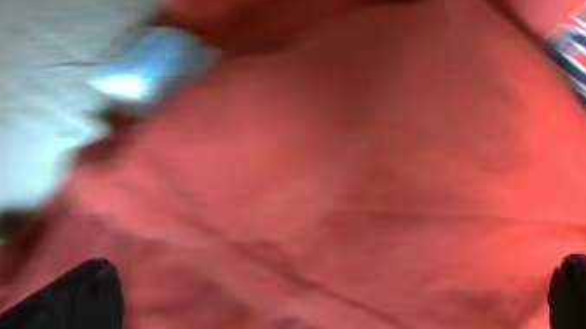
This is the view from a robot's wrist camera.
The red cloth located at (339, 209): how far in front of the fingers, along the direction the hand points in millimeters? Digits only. 95
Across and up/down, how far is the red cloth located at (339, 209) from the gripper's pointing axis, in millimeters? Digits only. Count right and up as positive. [1, -59]
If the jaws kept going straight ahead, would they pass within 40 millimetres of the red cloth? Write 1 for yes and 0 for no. 0
